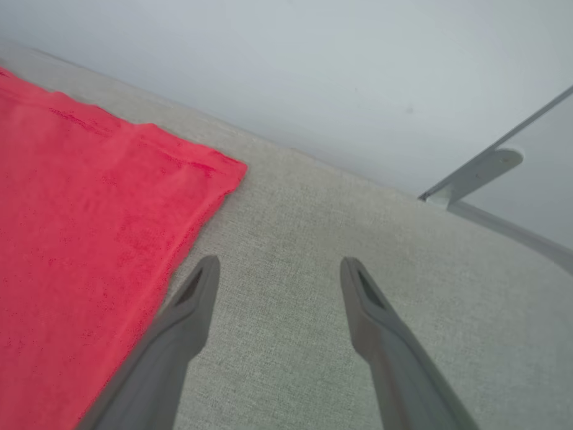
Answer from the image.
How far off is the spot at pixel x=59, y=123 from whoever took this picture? 9.5 in
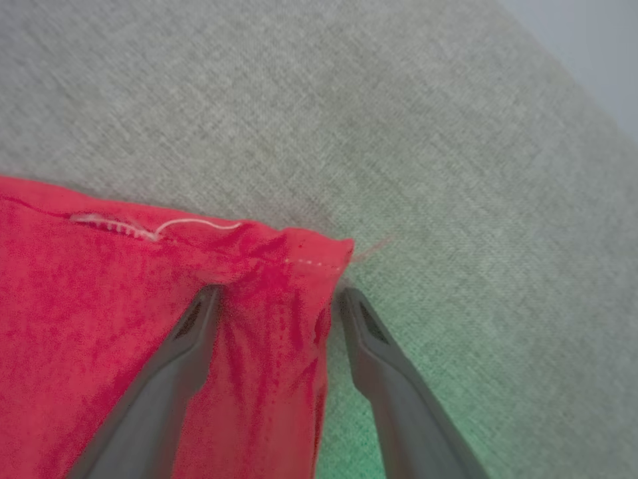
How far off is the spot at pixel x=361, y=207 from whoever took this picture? 4.5 in
